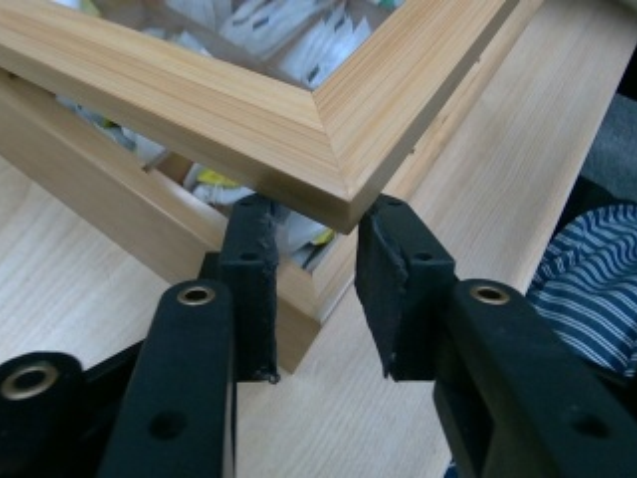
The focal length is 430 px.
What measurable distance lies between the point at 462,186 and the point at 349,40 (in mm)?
115

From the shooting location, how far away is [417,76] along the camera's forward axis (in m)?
0.11

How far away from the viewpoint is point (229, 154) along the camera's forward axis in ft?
0.32

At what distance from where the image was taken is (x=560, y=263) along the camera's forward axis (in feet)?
1.00

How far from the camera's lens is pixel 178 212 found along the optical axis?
14.1 centimetres

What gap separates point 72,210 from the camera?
0.698ft

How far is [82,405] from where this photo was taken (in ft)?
0.20

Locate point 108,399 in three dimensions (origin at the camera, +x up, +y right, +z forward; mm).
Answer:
(-26, -34, 68)

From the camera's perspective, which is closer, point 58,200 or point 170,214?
point 170,214

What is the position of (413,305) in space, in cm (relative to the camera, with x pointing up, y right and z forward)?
(-1.3, 1.8, 8.3)

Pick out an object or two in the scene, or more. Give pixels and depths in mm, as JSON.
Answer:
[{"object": "striped garment", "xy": [630, 289], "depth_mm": 266}]

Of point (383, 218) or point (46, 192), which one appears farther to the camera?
point (46, 192)

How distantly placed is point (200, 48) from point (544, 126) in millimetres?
236

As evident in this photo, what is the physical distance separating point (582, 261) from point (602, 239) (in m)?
0.04

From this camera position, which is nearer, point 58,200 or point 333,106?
point 333,106

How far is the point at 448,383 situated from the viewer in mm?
81

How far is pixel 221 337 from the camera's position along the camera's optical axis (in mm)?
65

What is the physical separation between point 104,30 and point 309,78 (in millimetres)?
86
